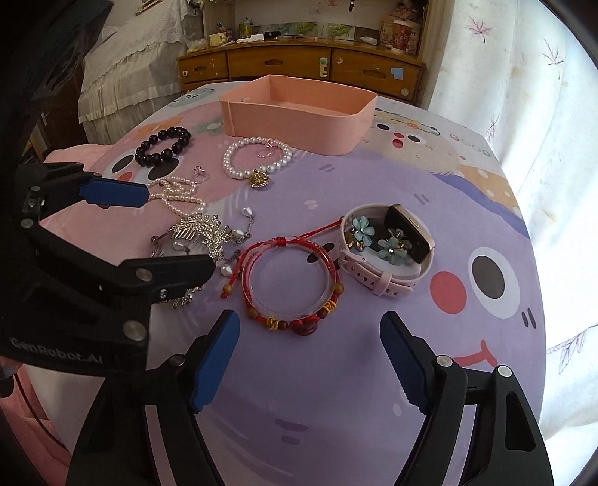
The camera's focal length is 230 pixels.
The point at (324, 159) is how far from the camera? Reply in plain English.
The point at (324, 159) has a depth from the camera of 21.3 centimeters.
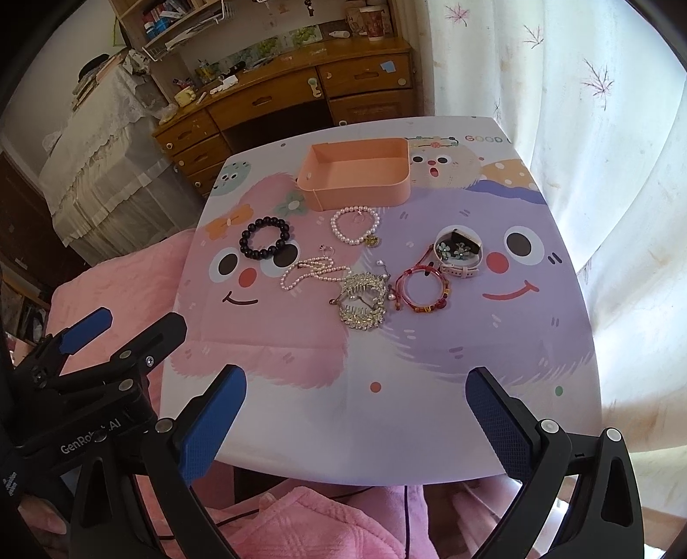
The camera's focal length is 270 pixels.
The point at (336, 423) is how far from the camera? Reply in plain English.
The point at (336, 423) has a depth from the camera of 27.7 centimeters.
